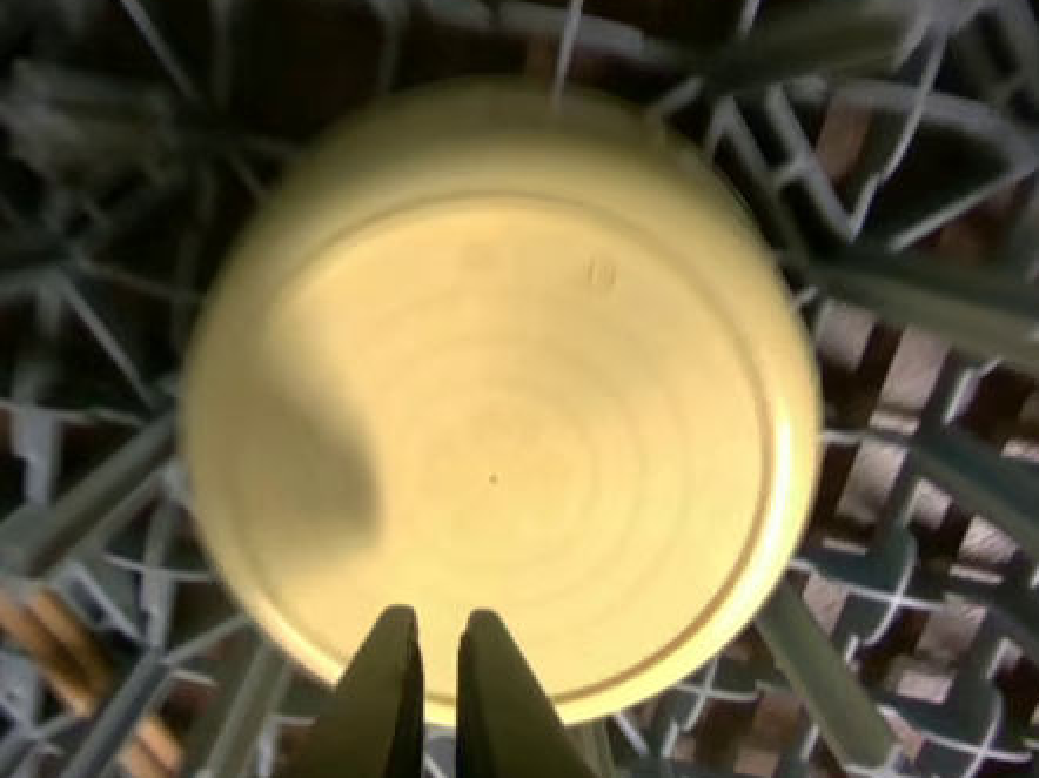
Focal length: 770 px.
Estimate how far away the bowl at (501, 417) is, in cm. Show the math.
Actual size ~ 9.3 cm
Opposite edges: (181, 408), (818, 396)
Size in pixels = sqrt((818 - 181)**2 + (408 - 396)**2) = 637 px
Depth = focal length * actual size / size in pixels = 770 * 9.3 / 637 = 11.2 cm
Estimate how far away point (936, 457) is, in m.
0.178
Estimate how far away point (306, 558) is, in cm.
11.8
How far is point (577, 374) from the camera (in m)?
0.108
